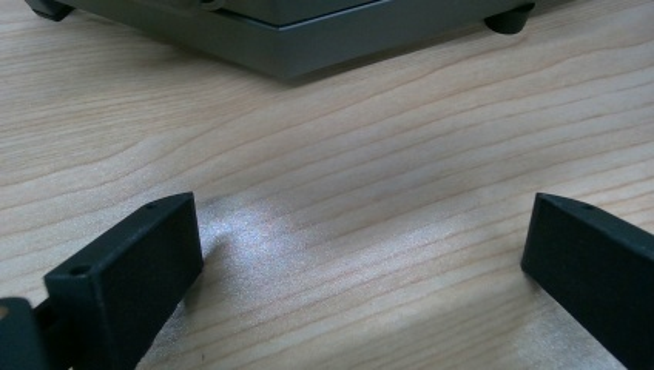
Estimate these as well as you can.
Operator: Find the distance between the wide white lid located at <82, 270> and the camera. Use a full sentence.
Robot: I can't find the wide white lid in this picture.
Operator: Work out how far point <563, 329> is from the camera's viewpoint. Tell me briefly.
Robot: Roughly 2.6 inches from the viewpoint.
Operator: Any wooden table in view?
Robot: Yes
